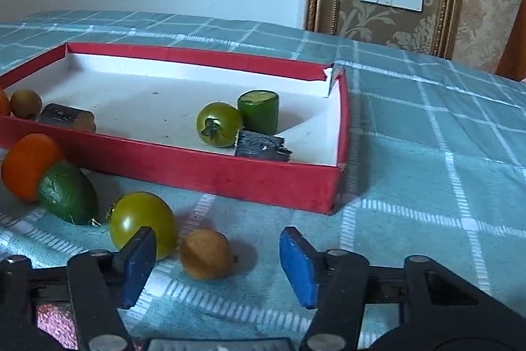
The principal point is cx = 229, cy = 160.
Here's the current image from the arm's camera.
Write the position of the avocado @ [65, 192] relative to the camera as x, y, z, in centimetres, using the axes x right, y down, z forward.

-8.4, 2.6, 19.3

